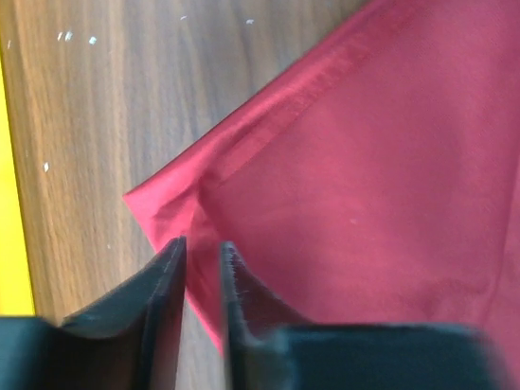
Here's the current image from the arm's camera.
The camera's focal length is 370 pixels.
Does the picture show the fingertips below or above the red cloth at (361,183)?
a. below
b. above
a
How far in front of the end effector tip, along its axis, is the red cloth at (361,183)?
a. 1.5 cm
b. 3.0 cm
b
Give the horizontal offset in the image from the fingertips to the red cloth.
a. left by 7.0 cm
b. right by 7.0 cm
b
